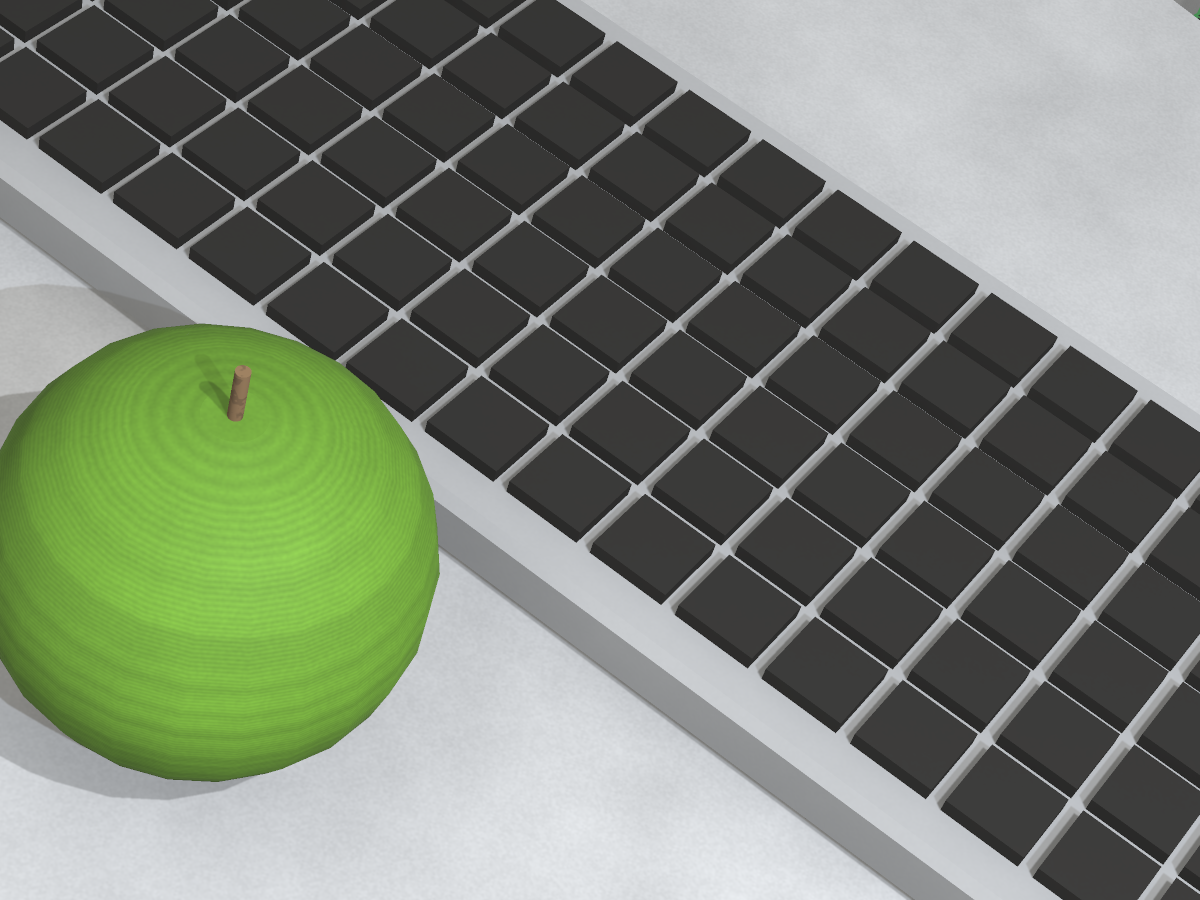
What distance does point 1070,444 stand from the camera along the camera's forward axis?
0.526 metres

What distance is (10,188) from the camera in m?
0.516

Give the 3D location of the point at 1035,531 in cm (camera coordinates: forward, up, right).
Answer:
(50.9, -1.5, 8.1)

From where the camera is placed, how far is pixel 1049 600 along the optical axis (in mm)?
499

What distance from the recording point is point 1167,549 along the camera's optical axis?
0.514 meters

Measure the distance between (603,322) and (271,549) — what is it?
126mm

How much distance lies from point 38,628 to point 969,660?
0.545 ft

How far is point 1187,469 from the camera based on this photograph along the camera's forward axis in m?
0.529

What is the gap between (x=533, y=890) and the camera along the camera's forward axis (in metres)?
0.456

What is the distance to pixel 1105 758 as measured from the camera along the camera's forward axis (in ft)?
1.583

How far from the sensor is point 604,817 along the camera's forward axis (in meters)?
0.468

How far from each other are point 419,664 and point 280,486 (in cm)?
7.6

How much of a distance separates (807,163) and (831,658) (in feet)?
0.422

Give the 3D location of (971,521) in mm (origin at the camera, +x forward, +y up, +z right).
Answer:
(508, -13, 69)

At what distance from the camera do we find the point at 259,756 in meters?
0.426

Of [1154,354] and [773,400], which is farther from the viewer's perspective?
[1154,354]

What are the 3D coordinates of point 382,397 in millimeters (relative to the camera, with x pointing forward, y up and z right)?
(498, 10, -39)

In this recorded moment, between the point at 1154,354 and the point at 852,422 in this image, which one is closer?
the point at 852,422

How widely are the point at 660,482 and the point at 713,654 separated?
0.036 m
